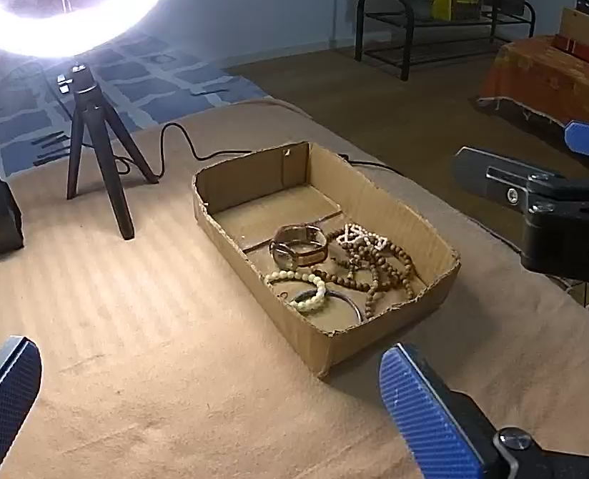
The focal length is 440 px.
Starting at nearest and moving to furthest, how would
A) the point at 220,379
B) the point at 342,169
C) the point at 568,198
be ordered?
the point at 568,198 < the point at 220,379 < the point at 342,169

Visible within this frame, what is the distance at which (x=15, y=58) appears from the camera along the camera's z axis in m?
0.941

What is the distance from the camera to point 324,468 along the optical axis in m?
0.300

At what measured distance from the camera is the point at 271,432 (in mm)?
320

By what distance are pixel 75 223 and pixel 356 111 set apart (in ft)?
4.287

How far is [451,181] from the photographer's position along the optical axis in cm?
126.4

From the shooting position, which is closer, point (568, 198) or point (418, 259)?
point (568, 198)

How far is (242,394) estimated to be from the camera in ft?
1.130

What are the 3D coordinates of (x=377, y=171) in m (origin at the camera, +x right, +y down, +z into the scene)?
(0.121, -0.096, 0.627)

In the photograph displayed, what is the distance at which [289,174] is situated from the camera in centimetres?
55.6

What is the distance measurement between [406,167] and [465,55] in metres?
1.496

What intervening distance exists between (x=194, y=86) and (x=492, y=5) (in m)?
2.222

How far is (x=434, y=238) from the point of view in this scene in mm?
422

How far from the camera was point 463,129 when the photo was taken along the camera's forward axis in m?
1.549

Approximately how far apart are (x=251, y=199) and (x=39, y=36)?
314mm

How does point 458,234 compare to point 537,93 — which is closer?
point 458,234

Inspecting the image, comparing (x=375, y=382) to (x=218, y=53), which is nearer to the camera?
(x=375, y=382)

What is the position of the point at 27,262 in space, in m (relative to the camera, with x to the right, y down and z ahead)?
(-0.305, 0.029, 0.440)

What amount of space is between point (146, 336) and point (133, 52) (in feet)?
3.406

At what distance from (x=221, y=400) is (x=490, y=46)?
9.961 feet

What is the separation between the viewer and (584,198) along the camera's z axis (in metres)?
0.129

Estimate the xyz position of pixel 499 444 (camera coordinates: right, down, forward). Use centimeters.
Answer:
(4.4, 4.1, 7.6)

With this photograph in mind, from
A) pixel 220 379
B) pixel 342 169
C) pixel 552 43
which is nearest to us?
pixel 220 379
